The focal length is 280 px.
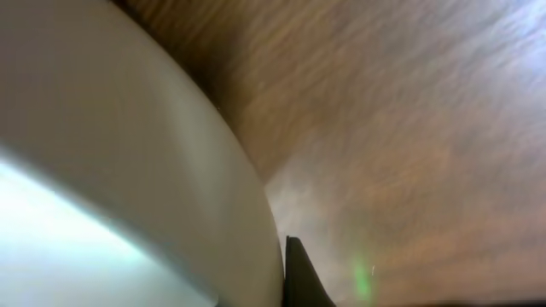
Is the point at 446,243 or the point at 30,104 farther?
the point at 446,243

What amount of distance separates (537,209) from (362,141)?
2.95 inches

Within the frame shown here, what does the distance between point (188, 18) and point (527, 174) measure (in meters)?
0.120

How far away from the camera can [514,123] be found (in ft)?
0.267

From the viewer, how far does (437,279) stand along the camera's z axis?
0.506 ft

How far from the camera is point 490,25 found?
65 millimetres

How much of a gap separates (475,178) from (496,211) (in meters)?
0.023

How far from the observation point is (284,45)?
7.6 centimetres

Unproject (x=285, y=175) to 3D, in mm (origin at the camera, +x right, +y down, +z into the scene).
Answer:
(6, 9, 115)

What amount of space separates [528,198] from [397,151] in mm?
54

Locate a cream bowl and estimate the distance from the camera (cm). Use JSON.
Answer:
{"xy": [128, 170], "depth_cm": 4.9}

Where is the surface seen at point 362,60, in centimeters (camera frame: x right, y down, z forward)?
(2.5, -2.5, 7.6)

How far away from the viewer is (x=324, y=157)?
10.4 cm

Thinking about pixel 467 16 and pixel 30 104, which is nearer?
pixel 30 104

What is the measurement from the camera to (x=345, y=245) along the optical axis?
0.477 feet

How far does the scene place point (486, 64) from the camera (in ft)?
0.233

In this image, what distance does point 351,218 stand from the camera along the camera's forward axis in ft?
0.422

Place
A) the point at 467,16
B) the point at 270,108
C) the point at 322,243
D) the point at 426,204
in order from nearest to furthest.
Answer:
the point at 467,16
the point at 270,108
the point at 426,204
the point at 322,243
